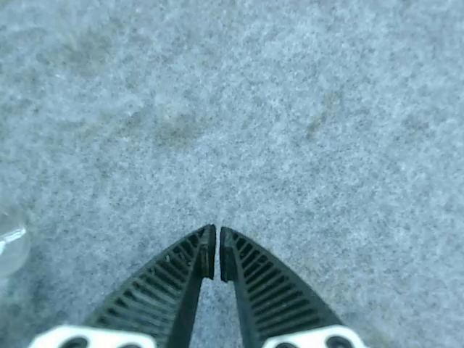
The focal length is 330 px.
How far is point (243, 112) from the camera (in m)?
0.144
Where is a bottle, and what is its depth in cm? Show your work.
Position in the image: (15, 235)
Edge pixels: (15, 207), (15, 271)
Apparent span = 271 - 207 = 64 px
Real span ≈ 2.7 cm
Depth = focal length * real span / apparent span = 330 * 2.7 / 64 = 13.9 cm
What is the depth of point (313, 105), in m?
0.143
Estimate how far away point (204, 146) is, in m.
0.143
